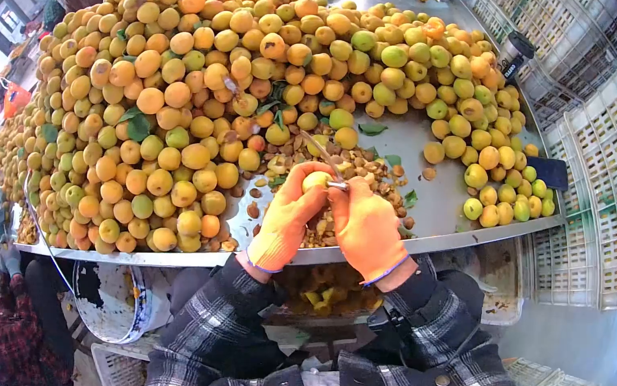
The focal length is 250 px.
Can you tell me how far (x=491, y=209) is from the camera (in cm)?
40.2

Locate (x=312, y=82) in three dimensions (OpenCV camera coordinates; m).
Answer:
(0.008, -0.217, 0.456)

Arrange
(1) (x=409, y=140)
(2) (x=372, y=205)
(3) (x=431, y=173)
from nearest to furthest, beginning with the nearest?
(2) (x=372, y=205), (3) (x=431, y=173), (1) (x=409, y=140)

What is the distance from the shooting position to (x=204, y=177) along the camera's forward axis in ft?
1.357

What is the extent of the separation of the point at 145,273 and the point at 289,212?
48.7 centimetres

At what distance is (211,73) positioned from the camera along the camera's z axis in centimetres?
38.2

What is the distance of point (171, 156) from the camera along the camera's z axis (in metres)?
0.386

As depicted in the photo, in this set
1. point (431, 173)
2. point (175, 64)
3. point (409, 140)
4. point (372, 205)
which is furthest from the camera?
point (409, 140)

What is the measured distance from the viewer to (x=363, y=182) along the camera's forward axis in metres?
0.294

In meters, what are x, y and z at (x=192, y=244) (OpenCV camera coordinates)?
(-0.219, 0.095, 0.425)

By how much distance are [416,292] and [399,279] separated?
1.18 inches

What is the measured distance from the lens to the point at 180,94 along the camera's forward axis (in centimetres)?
35.4

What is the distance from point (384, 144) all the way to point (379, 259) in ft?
0.995

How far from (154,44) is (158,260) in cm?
41.1

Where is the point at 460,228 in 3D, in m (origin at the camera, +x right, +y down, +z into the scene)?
(0.317, 0.070, 0.444)

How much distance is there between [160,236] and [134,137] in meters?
0.195

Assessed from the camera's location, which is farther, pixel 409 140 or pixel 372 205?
pixel 409 140

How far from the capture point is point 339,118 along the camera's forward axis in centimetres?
48.3

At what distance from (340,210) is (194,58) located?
0.371 metres

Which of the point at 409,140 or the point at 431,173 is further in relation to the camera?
the point at 409,140

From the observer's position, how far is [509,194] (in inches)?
16.74

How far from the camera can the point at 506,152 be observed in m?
0.409
